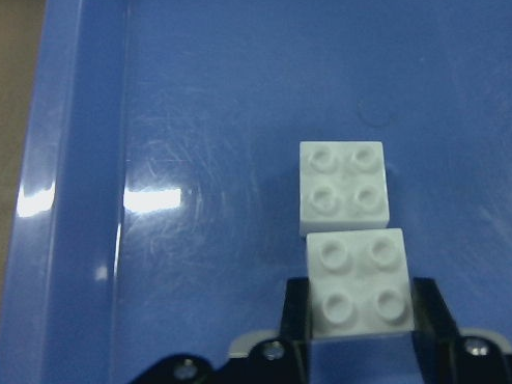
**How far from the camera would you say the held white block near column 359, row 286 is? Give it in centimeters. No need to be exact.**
Approximately 15 centimeters.

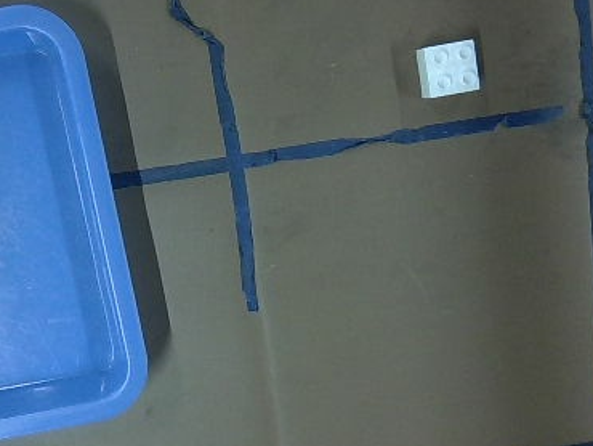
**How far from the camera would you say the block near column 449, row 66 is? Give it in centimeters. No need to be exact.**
Approximately 46 centimeters.

